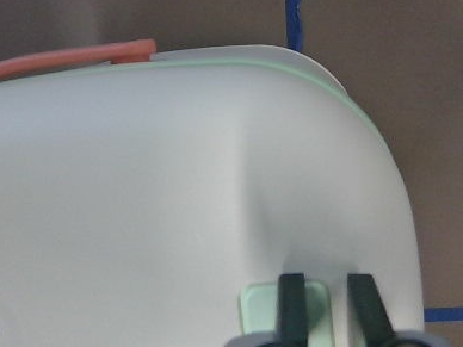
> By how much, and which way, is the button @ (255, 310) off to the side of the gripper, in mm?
I'd say 21 millimeters to the left.
